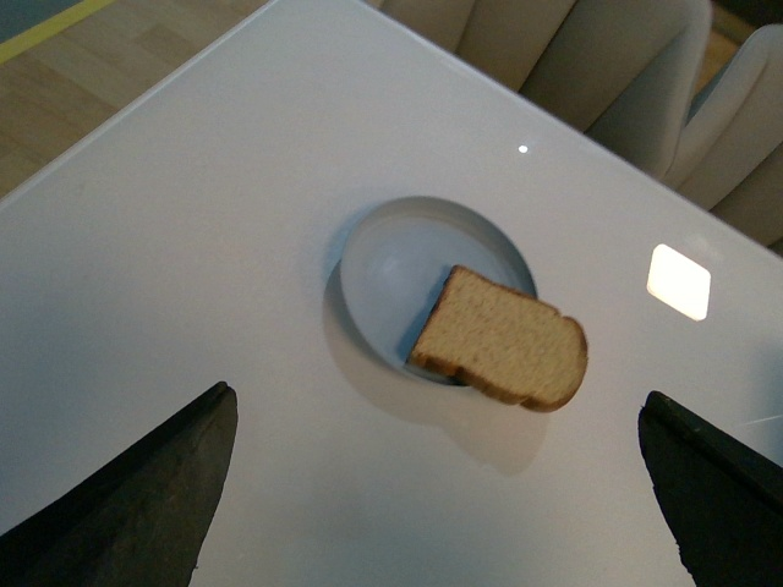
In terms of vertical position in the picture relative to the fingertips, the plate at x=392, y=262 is further up.
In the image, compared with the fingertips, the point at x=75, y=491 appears lower.
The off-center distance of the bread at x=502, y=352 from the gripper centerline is 8.7 cm to the right.
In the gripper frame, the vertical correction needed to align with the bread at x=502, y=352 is 18.0 cm down.
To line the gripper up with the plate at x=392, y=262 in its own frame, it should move 0.7 cm to the left and 13.4 cm down.
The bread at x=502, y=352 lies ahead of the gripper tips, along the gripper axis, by 26.4 cm.
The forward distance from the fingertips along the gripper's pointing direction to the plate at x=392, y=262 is 34.9 cm.
